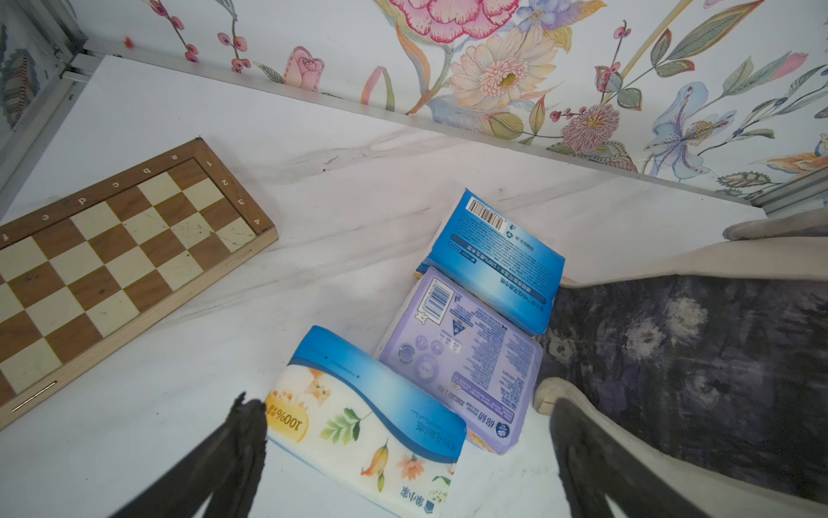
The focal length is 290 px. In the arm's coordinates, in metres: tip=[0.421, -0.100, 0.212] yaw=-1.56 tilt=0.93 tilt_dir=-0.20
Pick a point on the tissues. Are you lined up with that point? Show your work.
Tissues: at (367, 421)
Going straight down, the gripper lands at: (366, 406)
Offset right in the image ≈ 0.002 m
Offset up in the image ≈ -0.009 m
Image right, in the arm's axes = (cos(yaw), sin(yaw)) = (cos(-1.56), sin(-1.56)) = (0.011, -1.000)
Image up, in the arm's axes = (-sin(yaw), cos(yaw)) = (1.000, 0.011)
Move = offset right * image right + offset up * image up = 0.002 * (0.011, -1.000) + (-0.009) * (1.000, 0.011) = (-0.009, -0.002) m
New position = tip + move = (0.421, -0.100) + (-0.009, -0.002) = (0.412, -0.102) m
Distance to move = sqrt((-0.009)^2 + (-0.002)^2) = 0.009 m
Lined up (within 0.02 m)? 0.009 < 0.02, so yes
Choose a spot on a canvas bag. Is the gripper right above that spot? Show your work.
Canvas bag: at (695, 359)
Going straight down, the gripper lands at: (366, 406)
Offset right in the image ≈ 0.232 m
Offset up in the image ≈ 0.026 m
Image right, in the arm's axes = (cos(yaw), sin(yaw)) = (cos(-1.56), sin(-1.56)) = (0.011, -1.000)
Image up, in the arm's axes = (-sin(yaw), cos(yaw)) = (1.000, 0.011)
Move = offset right * image right + offset up * image up = 0.232 * (0.011, -1.000) + 0.026 * (1.000, 0.011) = (0.029, -0.232) m
New position = tip + move = (0.421, -0.100) + (0.029, -0.232) = (0.450, -0.332) m
Distance to move = sqrt(0.029^2 + (-0.232)^2) = 0.234 m
Lined up (within 0.02 m)? 0.234 >= 0.02, so no
